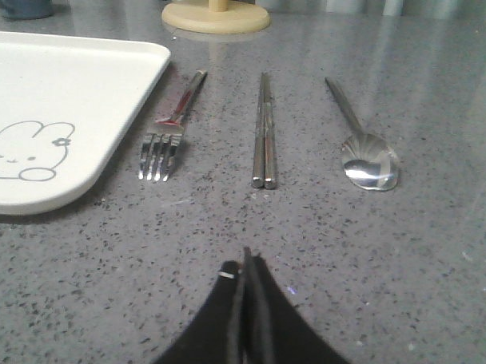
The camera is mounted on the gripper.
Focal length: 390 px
To center the chopsticks @ (264, 132) on the tool axis, the gripper moves 0.6 inches right and 0.2 inches up.
To bring the tool in line with the spoon @ (369, 156), nudge it right.
The forward distance from the fingertips along the approach axis to the chopsticks @ (264, 132) is 7.2 inches.
